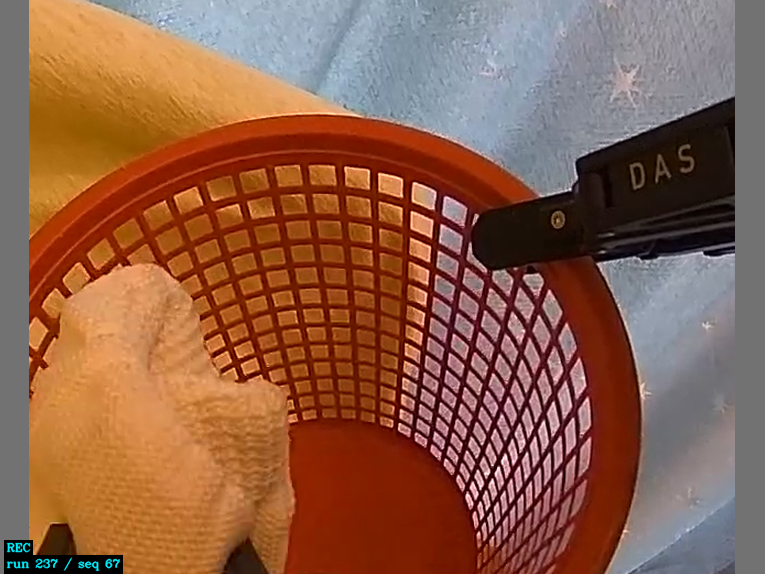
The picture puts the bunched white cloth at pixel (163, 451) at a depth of thirteen centimetres.
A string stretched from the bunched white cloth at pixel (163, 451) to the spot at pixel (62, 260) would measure sixteen centimetres.
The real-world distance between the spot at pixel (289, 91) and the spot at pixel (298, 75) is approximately sixteen centimetres.
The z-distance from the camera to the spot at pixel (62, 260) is twenty-seven centimetres.
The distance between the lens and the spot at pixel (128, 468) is twelve centimetres.
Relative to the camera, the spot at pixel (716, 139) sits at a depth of seventeen centimetres.
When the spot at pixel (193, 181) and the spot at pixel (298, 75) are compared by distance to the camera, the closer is the spot at pixel (193, 181).
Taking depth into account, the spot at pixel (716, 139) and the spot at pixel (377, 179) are fourteen centimetres apart.
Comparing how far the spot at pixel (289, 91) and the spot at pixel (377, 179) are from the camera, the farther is the spot at pixel (289, 91).
